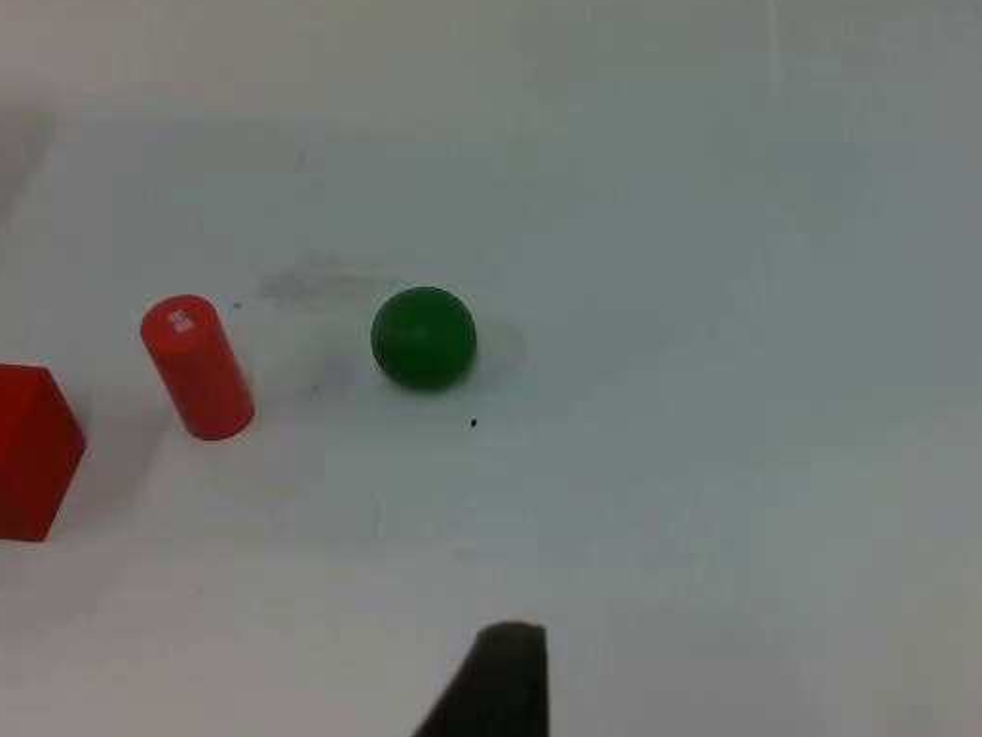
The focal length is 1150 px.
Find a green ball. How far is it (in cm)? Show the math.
Location: (422, 331)
Endpoints: (371, 338), (475, 338)
Apparent size = 475 - 371 = 104 px
Actual size ~ 4.3 cm
Depth = focal length * actual size / apparent size = 1150 * 4.3 / 104 = 47.5 cm
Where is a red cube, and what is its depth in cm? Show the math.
Location: (35, 430)
Endpoints: (37, 367), (37, 540)
Apparent size = 540 - 367 = 173 px
Actual size ~ 6.7 cm
Depth = focal length * actual size / apparent size = 1150 * 6.7 / 173 = 44.5 cm
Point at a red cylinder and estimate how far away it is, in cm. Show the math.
Location: (187, 344)
Endpoints: (166, 384), (231, 352)
Apparent size = sqrt((231 - 166)**2 + (384 - 352)**2) = 72 px
Actual size ~ 2.7 cm
Depth = focal length * actual size / apparent size = 1150 * 2.7 / 72 = 43.1 cm
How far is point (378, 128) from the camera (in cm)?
61.7
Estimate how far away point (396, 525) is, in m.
0.454
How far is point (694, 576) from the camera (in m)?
0.439
